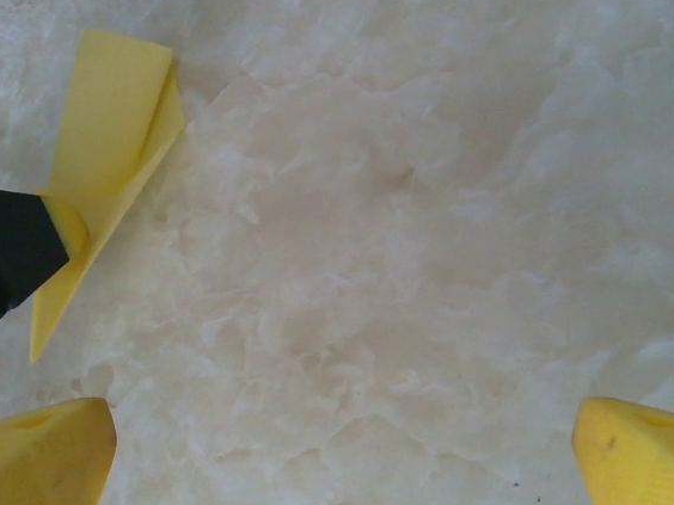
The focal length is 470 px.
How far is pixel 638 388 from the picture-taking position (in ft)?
0.500

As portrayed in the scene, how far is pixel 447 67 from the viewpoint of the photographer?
21.1 cm

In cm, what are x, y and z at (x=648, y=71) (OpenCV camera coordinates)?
(11.6, -6.8, 17.0)

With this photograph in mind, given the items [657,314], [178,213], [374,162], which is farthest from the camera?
[178,213]

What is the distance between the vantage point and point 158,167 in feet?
0.967

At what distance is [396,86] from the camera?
0.222 m

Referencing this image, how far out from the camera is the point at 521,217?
182 millimetres

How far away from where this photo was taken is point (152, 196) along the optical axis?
29.2cm

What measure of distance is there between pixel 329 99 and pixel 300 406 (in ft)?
0.495

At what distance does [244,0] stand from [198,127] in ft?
0.280

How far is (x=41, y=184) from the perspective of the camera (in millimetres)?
360

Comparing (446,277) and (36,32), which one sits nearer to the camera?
(446,277)

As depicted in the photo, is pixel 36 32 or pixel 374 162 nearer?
pixel 374 162

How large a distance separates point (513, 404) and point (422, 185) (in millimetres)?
95

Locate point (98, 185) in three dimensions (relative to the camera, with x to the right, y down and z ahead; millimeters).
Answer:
(-145, -41, 286)

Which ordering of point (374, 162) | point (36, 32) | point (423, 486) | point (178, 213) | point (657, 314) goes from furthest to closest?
point (36, 32) > point (178, 213) > point (374, 162) > point (423, 486) > point (657, 314)

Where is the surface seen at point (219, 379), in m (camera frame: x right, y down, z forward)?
(-0.059, 0.063, 0.237)

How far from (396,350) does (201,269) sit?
0.398 feet

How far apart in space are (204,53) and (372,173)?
0.511 ft

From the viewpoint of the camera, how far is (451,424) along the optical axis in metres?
0.179

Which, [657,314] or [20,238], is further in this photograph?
[20,238]

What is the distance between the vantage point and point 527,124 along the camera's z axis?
18.8 cm
